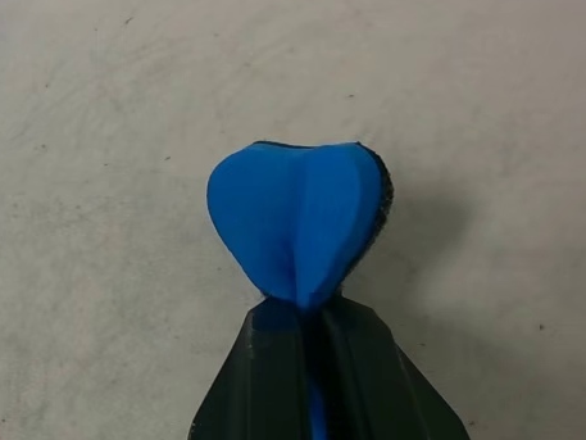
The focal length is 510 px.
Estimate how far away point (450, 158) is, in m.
0.120
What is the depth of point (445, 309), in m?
0.107
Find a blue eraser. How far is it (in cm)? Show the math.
Position in the image: (299, 217)
Edge pixels: (227, 159), (360, 253)
Span in pixels = sqrt((360 - 227)^2 + (253 - 159)^2) = 163 px
Actual span: about 3.1 cm
Depth = focal length * actual span / span in pixels = 510 * 3.1 / 163 = 9.7 cm
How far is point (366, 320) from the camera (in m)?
0.081
